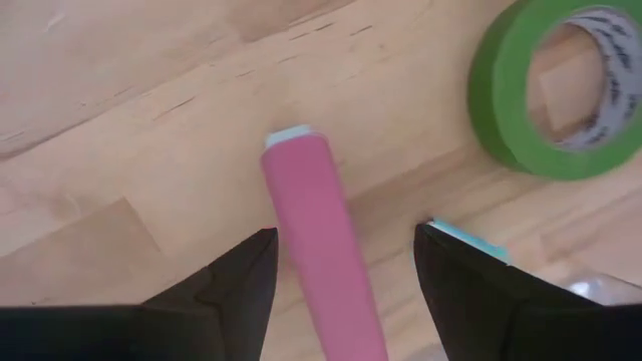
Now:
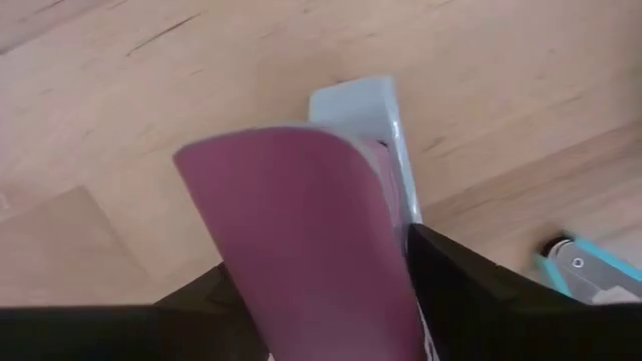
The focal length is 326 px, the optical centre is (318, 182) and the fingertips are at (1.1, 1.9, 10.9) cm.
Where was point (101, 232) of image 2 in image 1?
[134, 225]
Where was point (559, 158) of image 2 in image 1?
[421, 170]
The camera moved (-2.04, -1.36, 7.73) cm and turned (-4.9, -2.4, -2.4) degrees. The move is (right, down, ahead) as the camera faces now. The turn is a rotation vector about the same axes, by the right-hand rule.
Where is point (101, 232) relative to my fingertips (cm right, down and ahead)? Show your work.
In image 1: (134, 225)
Lens distortion: small
With the camera's turn undone = (134, 225) rotated by (4.9, 2.4, 2.4) degrees = (152, 189)
Shift in x = 152 - 101 = 51 px
Pixels from centre = 152 - 318 = -166 px
Depth = (focal length * move right - pixels from centre * move ahead) / shift = (326 * (-2.04) - (-166) * 7.73) / 51 = (-665.04 - (-1283.18)) / 51 = 618.14 / 51 = 12.1 cm
Right of the camera = (x - centre x) * depth / focal length = (101 - 318) * 12.1 / 326 = -8.1 cm
Down from the camera = (y - centre y) * depth / focal length = (232 - 182) * 12.1 / 326 = 1.9 cm
From the fingertips = (right, down, depth) - fingertips = (-8.1, 1.9, 12.1) - (1.1, 1.9, 10.9) = (-9.2, 0.0, 1.2) cm
Between the fingers? no
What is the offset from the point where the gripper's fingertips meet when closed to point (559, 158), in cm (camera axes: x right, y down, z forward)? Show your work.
In image 1: (421, 170)
Lens distortion: small
With the camera's turn undone = (421, 170) rotated by (4.9, 2.4, 2.4) degrees = (438, 146)
Shift in x = 438 - 559 = -121 px
Pixels from centre = 438 - 318 = 120 px
Depth = (focal length * move right - pixels from centre * move ahead) / shift = (326 * (-2.04) - 120 * 7.73) / (-121) = (-665.04 - 927.6) / (-121) = -1592.64 / (-121) = 13.2 cm
Right of the camera = (x - centre x) * depth / focal length = (559 - 318) * 13.2 / 326 = 9.8 cm
Down from the camera = (y - centre y) * depth / focal length = (158 - 182) * 13.2 / 326 = -1.0 cm
From the fingertips = (right, down, depth) - fingertips = (9.8, -1.0, 13.2) - (1.1, 1.9, 10.9) = (8.7, -2.9, 2.3) cm
Between the fingers? no
